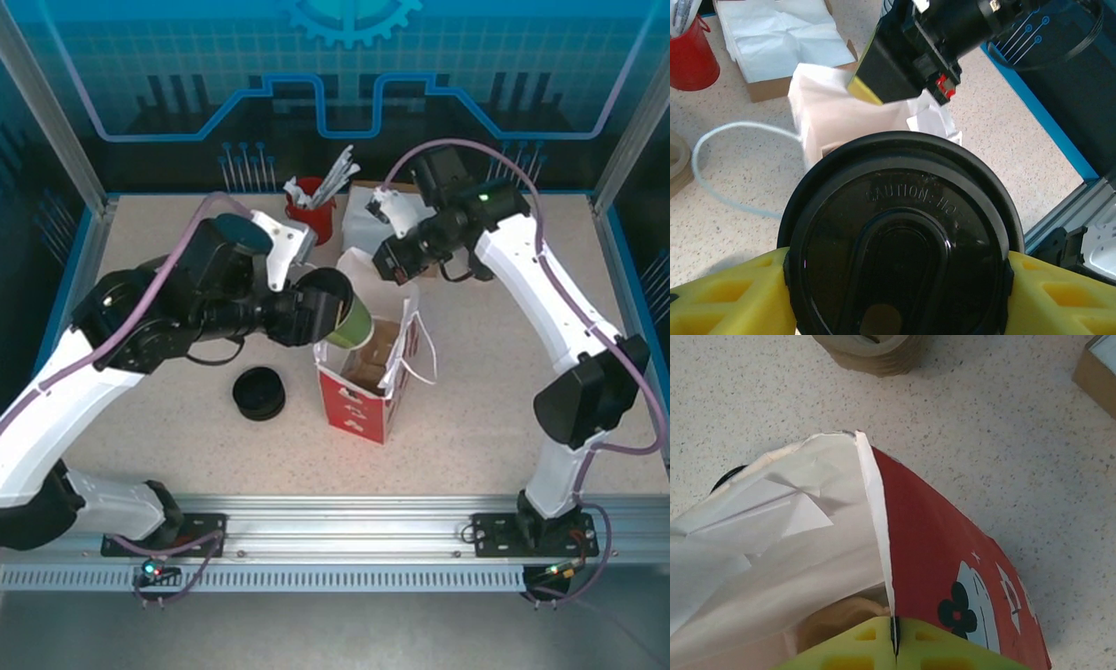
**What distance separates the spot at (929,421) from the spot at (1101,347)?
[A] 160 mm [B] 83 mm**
A

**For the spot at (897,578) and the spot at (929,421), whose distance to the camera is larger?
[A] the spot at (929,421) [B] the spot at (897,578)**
A

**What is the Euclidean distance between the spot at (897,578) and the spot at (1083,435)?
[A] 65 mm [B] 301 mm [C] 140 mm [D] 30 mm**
B

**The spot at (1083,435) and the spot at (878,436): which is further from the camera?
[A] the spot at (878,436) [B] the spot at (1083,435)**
A

